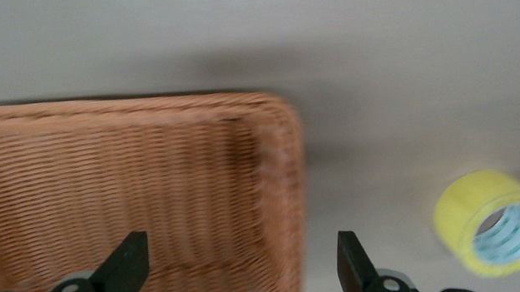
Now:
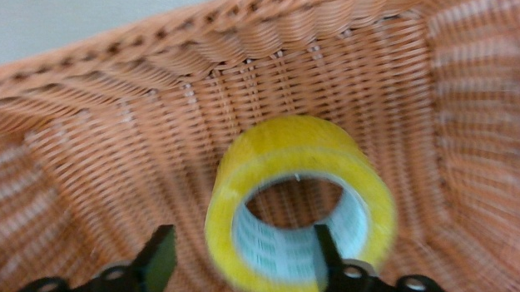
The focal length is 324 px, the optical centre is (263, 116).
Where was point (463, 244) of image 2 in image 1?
[259, 268]
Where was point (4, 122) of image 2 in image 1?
out of view
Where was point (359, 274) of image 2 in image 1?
on the gripper
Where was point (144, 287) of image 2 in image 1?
on the gripper
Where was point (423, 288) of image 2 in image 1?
on the gripper
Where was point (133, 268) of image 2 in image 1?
on the gripper
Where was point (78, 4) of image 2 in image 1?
[28, 62]
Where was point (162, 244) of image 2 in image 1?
on the gripper
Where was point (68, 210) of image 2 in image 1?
out of view
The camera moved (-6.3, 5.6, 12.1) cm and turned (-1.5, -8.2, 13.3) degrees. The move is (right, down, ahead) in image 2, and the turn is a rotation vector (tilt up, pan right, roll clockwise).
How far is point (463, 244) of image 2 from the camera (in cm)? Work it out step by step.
Same point in image 1: (259, 268)
Lens distortion: small
Corrected for the turn = (259, 268) rotated by (1.5, 8.2, -13.3) degrees = (339, 252)
Parallax in x = 339 − 463 = -124 px
Pixels from centre = 339 − 263 = 76 px
Depth = (focal length × move right − pixels from centre × move ahead) / parallax = (324 × (-6.3) − 76 × 12.1) / (-124) = (-2041.2 − 919.6) / (-124) = -2960.8 / (-124) = 23.9 cm
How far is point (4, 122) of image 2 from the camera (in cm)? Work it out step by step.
Same point in image 1: out of view, so can't triangulate
Depth by eye ≈ 18.6 cm
